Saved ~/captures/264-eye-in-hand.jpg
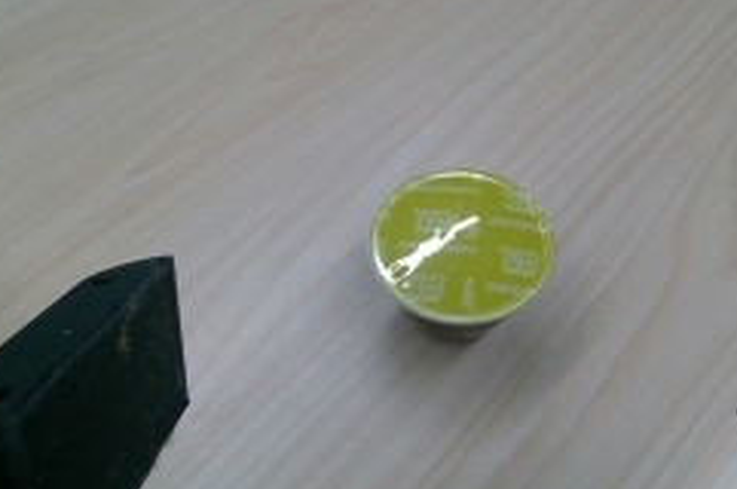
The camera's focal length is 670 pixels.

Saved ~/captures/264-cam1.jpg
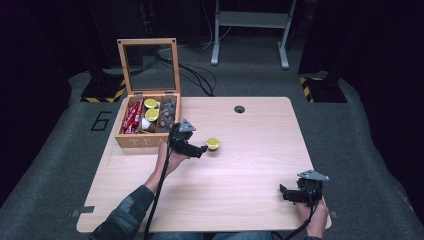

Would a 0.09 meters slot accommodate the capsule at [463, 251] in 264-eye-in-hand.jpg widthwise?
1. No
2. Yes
2.

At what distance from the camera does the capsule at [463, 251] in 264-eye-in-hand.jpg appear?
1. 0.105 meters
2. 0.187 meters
2.

